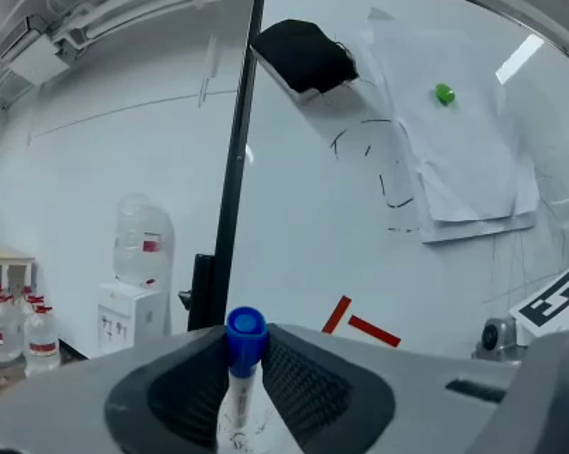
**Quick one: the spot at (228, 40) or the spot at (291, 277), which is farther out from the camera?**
the spot at (228, 40)

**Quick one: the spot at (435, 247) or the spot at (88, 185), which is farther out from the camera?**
the spot at (88, 185)

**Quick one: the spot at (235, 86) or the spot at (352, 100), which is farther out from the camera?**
the spot at (235, 86)

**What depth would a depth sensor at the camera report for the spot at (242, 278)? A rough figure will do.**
22 cm

